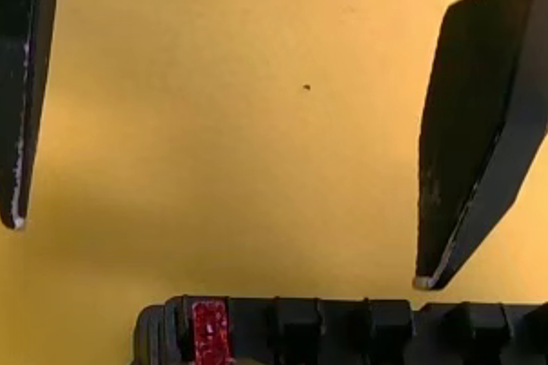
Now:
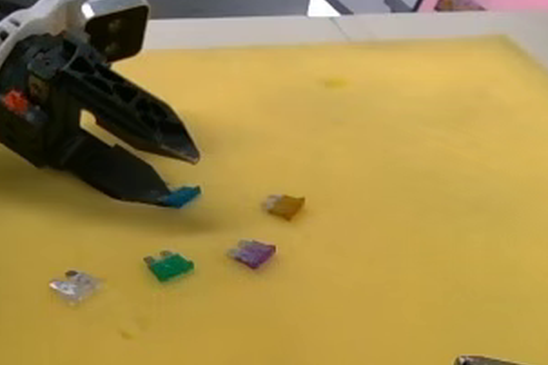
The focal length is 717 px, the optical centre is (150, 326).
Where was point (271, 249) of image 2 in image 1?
out of view
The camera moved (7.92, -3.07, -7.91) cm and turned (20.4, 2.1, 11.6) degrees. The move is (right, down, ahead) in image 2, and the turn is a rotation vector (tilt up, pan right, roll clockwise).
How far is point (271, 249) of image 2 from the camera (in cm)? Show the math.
Same point in image 1: out of view, so can't triangulate
Estimated depth ≈ 35.7 cm
